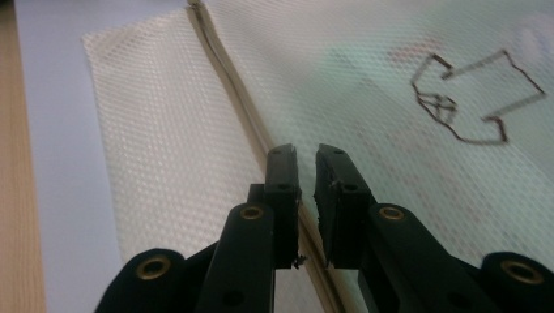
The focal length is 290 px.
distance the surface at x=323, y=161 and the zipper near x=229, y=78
~4.3 in.

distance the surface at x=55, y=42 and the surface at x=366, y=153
~9.1 in.

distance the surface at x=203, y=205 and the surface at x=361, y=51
~5.6 in.

